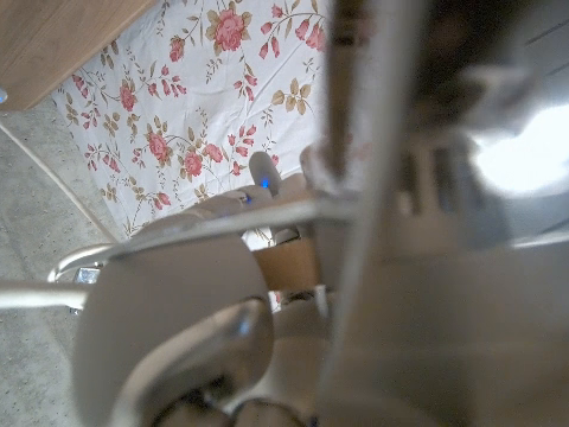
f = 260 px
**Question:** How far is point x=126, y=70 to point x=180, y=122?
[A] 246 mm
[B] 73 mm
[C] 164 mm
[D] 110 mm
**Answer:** C

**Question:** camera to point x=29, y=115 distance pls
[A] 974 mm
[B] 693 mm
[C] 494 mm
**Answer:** B

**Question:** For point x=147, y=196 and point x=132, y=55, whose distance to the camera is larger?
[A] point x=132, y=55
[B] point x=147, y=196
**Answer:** B

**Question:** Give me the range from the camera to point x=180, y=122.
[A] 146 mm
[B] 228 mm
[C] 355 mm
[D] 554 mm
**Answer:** D

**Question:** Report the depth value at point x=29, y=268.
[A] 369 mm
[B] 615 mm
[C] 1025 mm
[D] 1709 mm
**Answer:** B

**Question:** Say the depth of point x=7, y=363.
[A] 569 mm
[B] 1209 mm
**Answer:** A

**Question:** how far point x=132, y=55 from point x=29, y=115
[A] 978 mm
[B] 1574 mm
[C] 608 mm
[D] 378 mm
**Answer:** D

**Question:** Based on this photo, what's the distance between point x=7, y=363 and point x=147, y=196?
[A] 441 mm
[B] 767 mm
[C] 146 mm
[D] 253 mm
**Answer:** A

